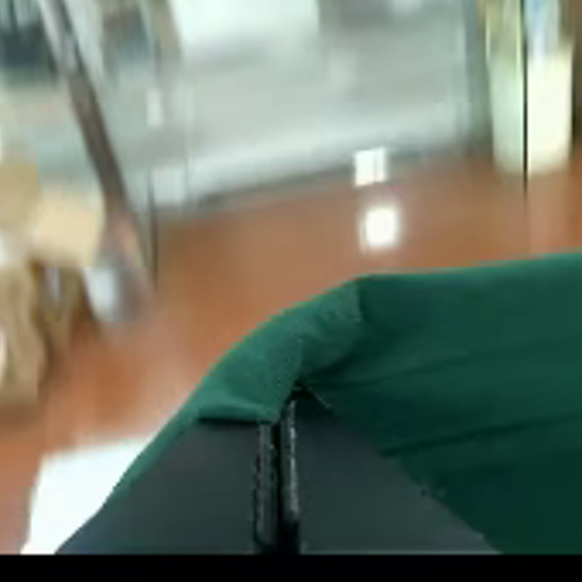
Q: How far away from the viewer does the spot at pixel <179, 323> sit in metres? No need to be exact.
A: 1.2
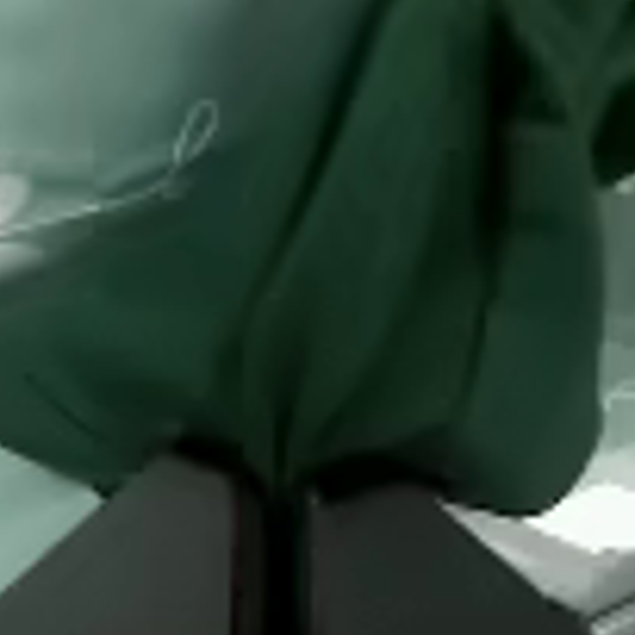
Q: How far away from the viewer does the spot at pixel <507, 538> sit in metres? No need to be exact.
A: 0.5
